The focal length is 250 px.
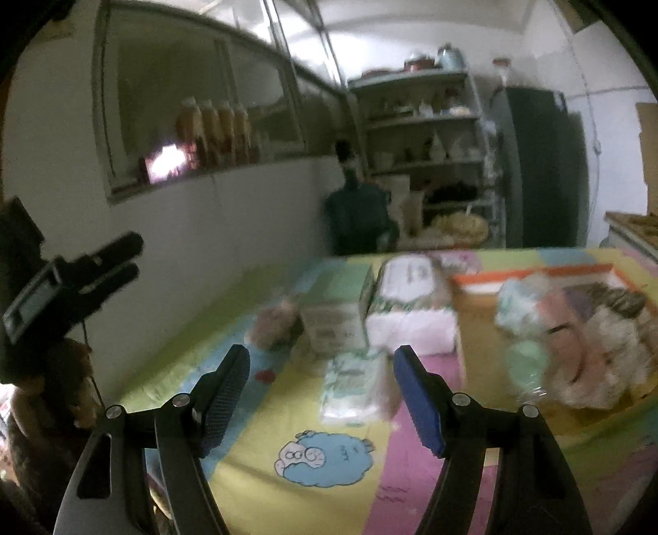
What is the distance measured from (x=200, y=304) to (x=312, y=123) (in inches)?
49.65

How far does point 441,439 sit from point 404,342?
174 millimetres

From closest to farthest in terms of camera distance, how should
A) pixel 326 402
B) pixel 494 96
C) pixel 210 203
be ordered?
pixel 326 402
pixel 210 203
pixel 494 96

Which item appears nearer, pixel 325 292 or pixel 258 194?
pixel 325 292

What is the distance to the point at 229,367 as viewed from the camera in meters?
0.10

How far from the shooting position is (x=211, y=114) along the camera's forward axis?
1.547 ft

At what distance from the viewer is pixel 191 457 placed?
4.9cm

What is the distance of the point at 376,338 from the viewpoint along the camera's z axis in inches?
9.30

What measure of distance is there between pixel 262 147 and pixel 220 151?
196 mm

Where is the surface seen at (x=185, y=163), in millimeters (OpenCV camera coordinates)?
(-286, -244, 426)

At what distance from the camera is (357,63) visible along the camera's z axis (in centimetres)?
168.9

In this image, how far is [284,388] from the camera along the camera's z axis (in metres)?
0.24

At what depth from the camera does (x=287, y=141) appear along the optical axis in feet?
3.35

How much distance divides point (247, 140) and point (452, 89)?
1.99m

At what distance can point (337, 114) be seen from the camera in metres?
1.79

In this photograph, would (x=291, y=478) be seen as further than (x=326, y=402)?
No

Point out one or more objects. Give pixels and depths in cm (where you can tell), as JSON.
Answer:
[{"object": "larger white pack", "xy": [411, 305], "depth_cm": 21.9}, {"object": "box", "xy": [335, 325], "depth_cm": 25.2}, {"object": "orange-rimmed tray", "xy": [535, 272]}, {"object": "desk", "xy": [263, 465], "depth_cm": 16.2}]

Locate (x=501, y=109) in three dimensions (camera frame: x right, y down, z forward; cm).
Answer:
(133.4, -129.5, 121.8)
